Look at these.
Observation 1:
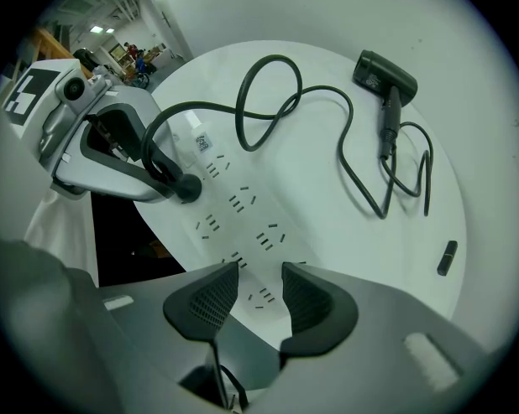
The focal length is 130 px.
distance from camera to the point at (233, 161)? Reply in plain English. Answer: 12.0 cm or so.
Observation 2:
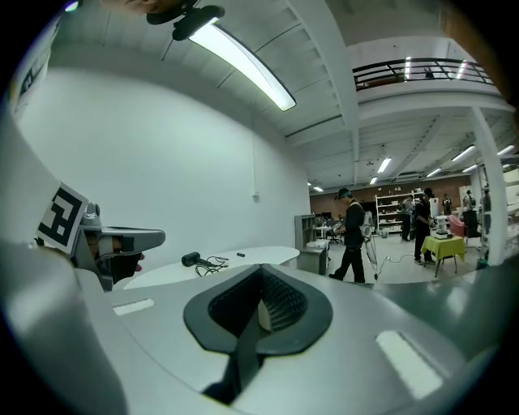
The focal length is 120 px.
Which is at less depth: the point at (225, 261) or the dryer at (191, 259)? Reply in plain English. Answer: The dryer at (191, 259) is closer to the camera.
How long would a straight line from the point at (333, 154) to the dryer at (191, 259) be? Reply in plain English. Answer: About 371.4 cm.
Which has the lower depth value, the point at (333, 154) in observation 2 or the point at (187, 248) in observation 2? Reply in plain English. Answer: the point at (187, 248) in observation 2
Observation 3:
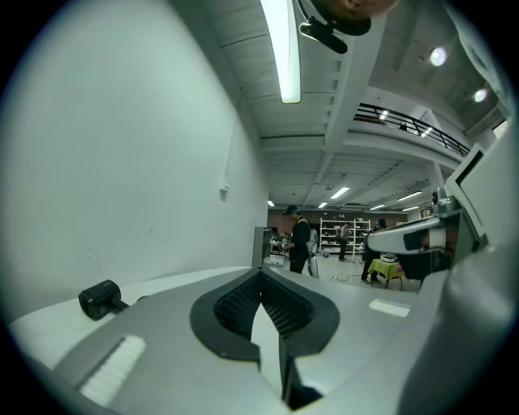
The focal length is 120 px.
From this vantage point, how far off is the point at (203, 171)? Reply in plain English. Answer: Maybe 74.9 cm.
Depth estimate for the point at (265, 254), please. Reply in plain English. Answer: The camera is 201.3 cm from the point at (265, 254).
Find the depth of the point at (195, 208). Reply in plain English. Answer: Estimated at 68.4 cm.
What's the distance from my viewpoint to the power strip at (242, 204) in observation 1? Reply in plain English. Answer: Approximately 11.4 cm.
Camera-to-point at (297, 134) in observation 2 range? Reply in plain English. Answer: Maybe 217.5 cm.
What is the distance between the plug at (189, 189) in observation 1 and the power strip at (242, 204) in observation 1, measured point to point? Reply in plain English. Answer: About 5.2 cm.
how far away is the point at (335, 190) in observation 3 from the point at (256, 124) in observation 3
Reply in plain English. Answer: About 339.8 cm.
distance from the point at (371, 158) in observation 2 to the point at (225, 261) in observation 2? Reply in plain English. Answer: About 440.9 cm apart.
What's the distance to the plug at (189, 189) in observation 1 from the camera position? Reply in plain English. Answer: Somewhere near 10.9 cm.
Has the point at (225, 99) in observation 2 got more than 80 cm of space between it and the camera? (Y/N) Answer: Y.
